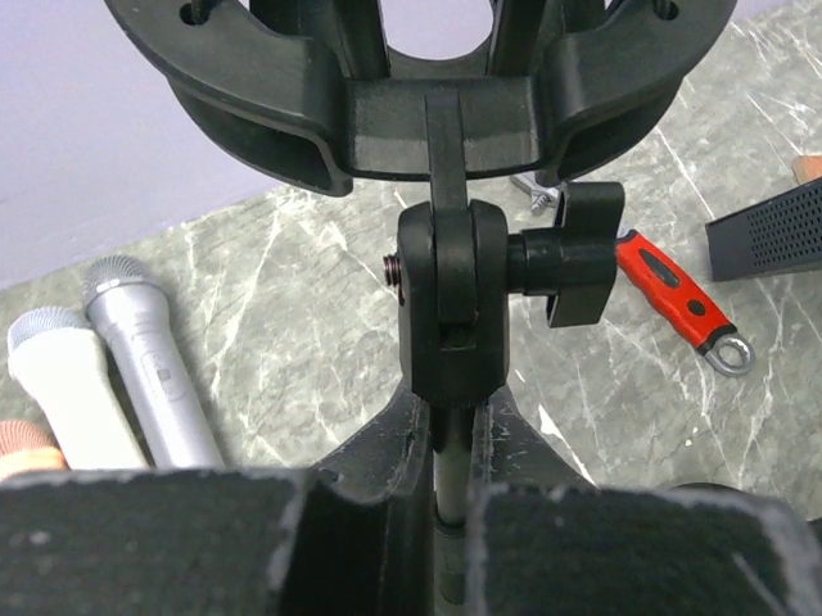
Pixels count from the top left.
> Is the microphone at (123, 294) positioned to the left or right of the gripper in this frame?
I'd say left.
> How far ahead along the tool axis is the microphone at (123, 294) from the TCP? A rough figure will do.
Estimated 15 centimeters.
